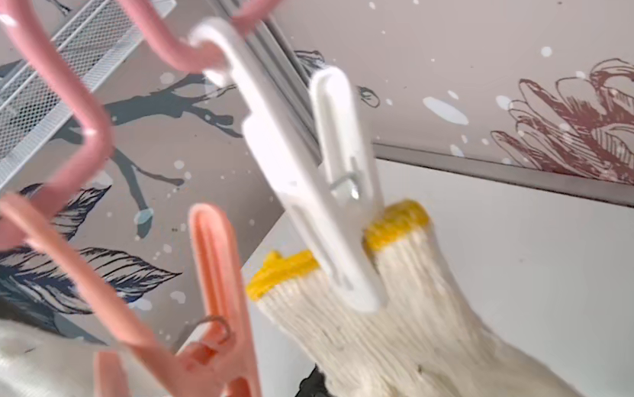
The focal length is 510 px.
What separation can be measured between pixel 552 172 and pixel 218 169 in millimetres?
472

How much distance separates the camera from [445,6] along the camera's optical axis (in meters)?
0.551

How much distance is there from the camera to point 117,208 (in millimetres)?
725

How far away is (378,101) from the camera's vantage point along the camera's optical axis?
0.746 m

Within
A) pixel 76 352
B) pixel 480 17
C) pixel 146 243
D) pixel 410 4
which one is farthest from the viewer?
pixel 146 243

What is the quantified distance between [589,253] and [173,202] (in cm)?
55.4

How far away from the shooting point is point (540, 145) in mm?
586

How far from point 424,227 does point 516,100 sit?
495 mm

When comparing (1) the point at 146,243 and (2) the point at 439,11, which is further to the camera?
(1) the point at 146,243

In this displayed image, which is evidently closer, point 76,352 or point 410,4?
point 76,352

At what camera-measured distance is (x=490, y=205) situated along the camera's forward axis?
583 millimetres

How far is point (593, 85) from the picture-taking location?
0.496 meters

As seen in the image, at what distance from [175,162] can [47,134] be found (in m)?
0.220

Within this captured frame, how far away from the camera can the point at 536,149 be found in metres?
0.593

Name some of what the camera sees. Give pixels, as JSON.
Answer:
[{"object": "salmon plastic clothespin", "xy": [229, 325]}]

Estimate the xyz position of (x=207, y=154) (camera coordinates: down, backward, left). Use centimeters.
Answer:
(-5.8, -79.1, 16.6)

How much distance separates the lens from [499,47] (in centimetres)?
54.2

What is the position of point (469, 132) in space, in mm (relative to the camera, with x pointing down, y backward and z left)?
(-73, -655, -191)
